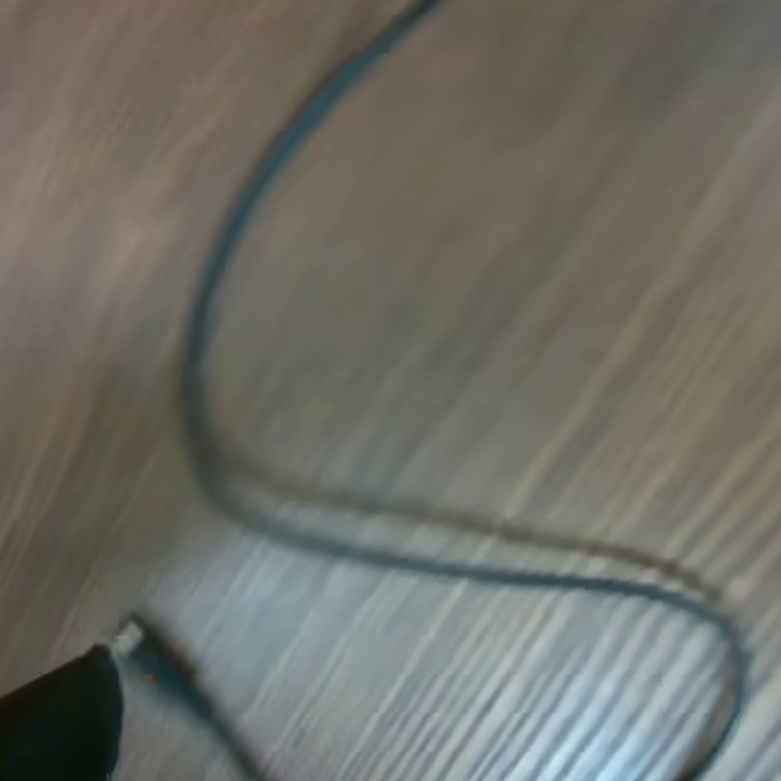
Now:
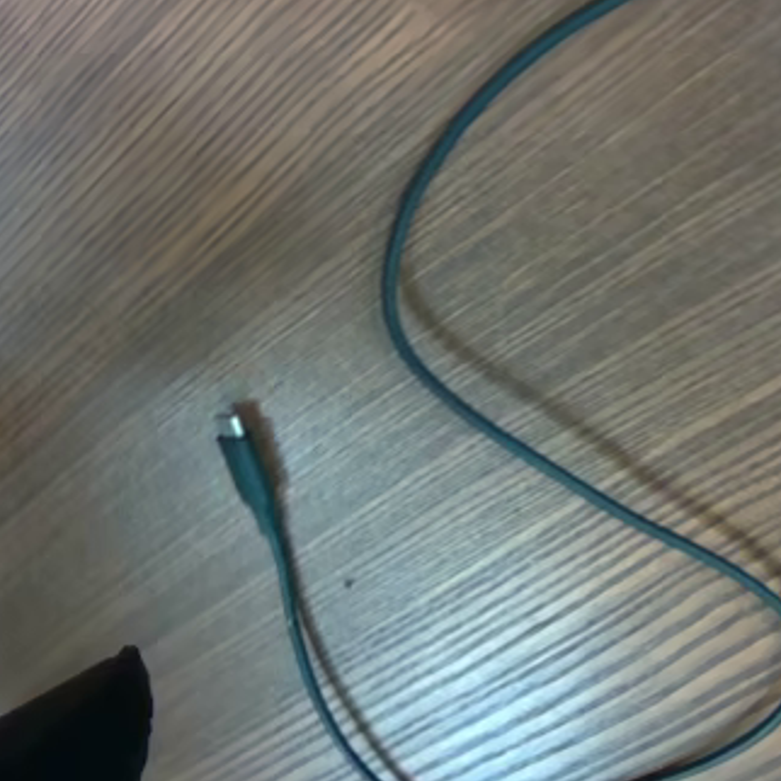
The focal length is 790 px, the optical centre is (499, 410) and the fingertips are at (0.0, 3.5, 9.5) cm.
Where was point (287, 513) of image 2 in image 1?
[213, 697]
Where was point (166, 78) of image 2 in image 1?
out of view
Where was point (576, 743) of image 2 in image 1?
out of view
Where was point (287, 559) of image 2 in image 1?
[230, 741]
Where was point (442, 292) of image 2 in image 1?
[262, 446]
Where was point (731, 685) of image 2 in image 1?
[686, 691]
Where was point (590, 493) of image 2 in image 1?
[471, 570]
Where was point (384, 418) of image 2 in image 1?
[260, 576]
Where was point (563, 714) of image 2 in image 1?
out of view
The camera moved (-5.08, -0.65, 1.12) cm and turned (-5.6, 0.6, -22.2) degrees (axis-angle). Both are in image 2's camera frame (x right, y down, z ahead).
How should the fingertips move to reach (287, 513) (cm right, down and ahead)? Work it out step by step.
Same point in image 1: (213, 697)
Lens distortion: small
With the camera's turn undone = (213, 697) rotated by (5.6, -0.6, 22.2) degrees = (139, 488)
Shift in x = 139 − 287 = -148 px
Pixels from centre = 139 − 499 = -360 px
Depth = (focal length × move right − pixels from centre × move ahead) / shift = (790 × (-5.08) − (-360) × 1.12) / (-148) = (-4013.2 − (-403.2)) / (-148) = -3610 / (-148) = 24.4 cm
Right of the camera = (x − centre x) × depth / focal length = (287 − 499) × 24.4 / 790 = -6.5 cm
Down from the camera = (y − centre y) × depth / focal length = (513 − 410) × 24.4 / 790 = 3.2 cm
Offset = (right, down, depth) − fingertips = (-6.5, 3.2, 24.4) − (0.0, 3.5, 9.5) = (-6.5, -0.3, 14.9) cm
Between the fingers? no
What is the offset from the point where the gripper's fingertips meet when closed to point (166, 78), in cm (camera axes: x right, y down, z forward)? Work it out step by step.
Same point in image 1: out of view, so can't triangulate
Estimated depth ≈ 20.2 cm
Right of the camera = (x − centre x) × depth / focal length = (166 − 499) × 20.2 / 790 = -8.5 cm
Down from the camera = (y − centre y) × depth / focal length = (78 − 410) × 20.2 / 790 = -8.5 cm
Offset = (right, down, depth) − fingertips = (-8.5, -8.5, 20.2) − (0.0, 3.5, 9.5) = (-8.5, -12.0, 10.7) cm
Between the fingers? no
